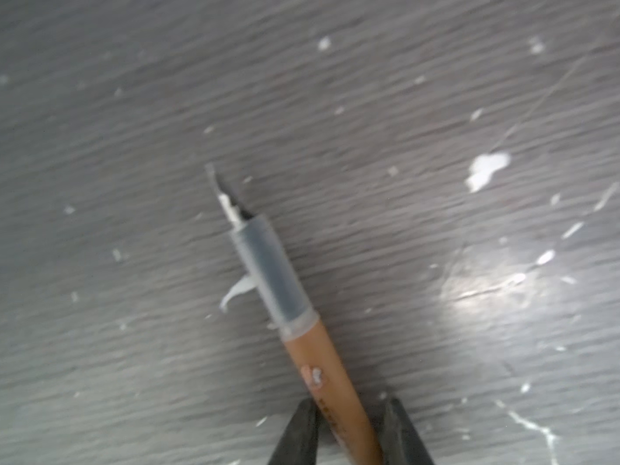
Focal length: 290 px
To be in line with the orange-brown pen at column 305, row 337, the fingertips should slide 1.1 cm to the left.
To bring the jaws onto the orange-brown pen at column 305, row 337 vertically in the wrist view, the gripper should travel 3.1 cm up.
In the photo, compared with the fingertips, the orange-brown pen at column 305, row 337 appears higher.
